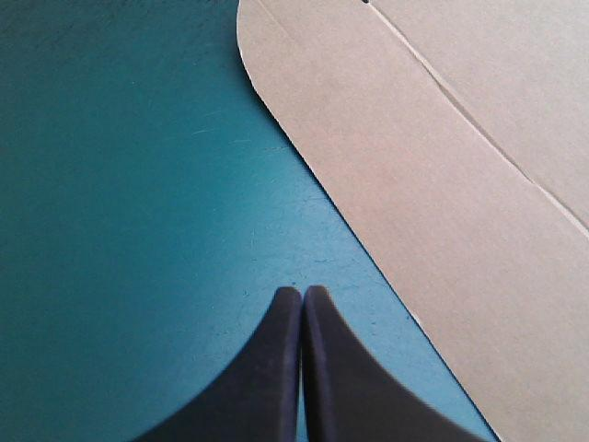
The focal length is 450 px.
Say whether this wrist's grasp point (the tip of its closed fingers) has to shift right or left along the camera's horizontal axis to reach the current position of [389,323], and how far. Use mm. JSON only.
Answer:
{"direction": "right", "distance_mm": 52}

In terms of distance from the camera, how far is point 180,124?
12.48 inches

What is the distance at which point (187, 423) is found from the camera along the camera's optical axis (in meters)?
0.063

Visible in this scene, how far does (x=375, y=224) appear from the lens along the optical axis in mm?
279

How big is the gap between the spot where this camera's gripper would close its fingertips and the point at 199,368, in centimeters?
14.5

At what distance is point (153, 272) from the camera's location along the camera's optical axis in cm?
26.9

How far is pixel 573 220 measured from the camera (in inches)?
10.93

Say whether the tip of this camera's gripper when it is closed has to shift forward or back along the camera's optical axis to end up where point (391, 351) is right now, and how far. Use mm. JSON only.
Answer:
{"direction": "forward", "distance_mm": 125}

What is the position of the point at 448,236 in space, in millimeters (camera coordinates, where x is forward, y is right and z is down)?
(275, 93, 22)

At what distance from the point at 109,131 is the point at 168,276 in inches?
4.60

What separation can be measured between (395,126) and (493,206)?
8.2cm

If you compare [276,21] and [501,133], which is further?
[276,21]

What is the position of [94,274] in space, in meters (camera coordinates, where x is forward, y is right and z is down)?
(0.270, -0.117, 0.044)

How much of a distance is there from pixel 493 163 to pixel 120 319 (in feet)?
0.817

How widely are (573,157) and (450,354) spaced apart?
15.8cm

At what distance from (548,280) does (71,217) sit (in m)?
0.288

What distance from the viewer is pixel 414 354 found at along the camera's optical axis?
0.246m

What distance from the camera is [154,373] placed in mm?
244

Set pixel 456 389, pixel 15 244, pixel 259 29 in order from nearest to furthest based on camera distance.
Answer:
pixel 456 389 → pixel 15 244 → pixel 259 29

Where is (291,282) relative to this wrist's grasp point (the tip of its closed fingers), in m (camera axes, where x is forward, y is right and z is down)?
(0.142, -0.003, 0.016)

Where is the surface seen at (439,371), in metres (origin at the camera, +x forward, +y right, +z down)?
(0.243, 0.077, 0.091)

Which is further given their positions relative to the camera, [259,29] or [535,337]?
[259,29]

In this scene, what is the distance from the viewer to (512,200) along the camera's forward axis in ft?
0.939

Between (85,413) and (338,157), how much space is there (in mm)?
206

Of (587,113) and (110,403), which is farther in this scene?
(587,113)

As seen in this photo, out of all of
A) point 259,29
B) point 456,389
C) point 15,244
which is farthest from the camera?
point 259,29

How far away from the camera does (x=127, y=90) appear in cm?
33.1
